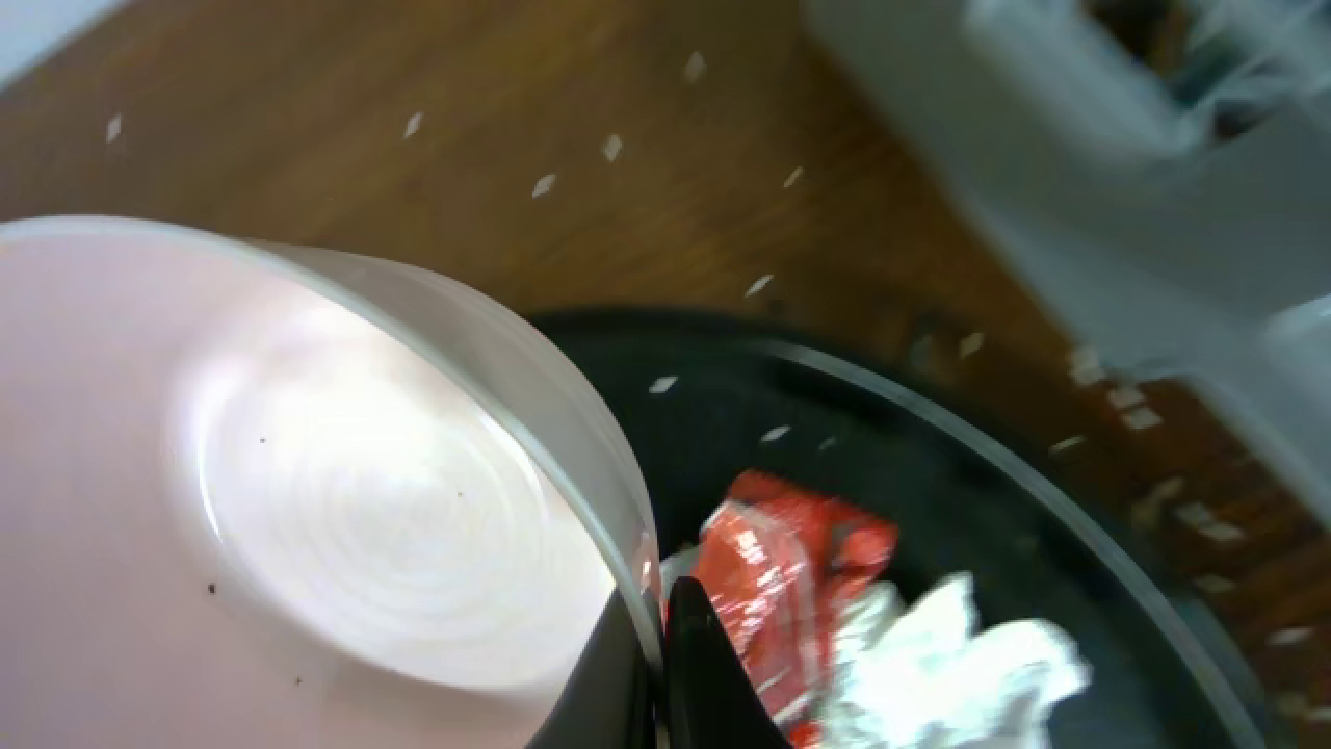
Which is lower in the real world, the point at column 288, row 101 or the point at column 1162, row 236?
the point at column 288, row 101
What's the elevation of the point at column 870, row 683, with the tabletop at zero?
approx. 2.1 cm
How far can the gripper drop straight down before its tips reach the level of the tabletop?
approx. 12.0 cm
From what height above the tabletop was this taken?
approx. 21.8 cm
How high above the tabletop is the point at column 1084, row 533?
approx. 1.9 cm
